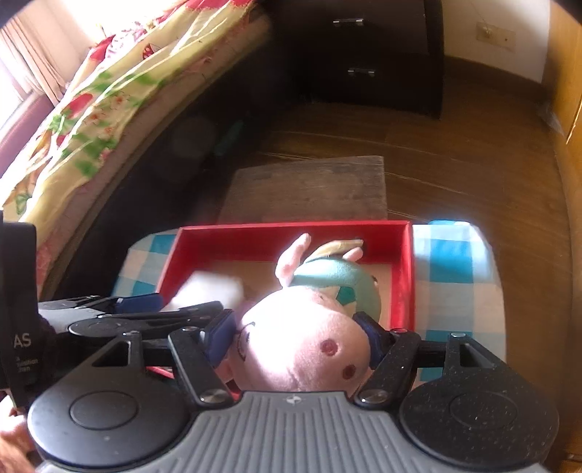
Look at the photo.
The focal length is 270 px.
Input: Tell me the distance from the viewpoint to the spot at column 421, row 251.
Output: Approximately 29.9 cm.
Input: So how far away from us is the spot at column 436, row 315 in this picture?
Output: Approximately 25.9 cm.
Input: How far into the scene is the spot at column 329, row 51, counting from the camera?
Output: Approximately 69.7 cm.
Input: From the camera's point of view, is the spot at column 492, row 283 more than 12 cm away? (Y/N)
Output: Y.
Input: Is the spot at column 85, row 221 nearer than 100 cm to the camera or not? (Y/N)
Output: Y.
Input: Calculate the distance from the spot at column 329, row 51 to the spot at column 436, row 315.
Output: Approximately 84.1 cm.
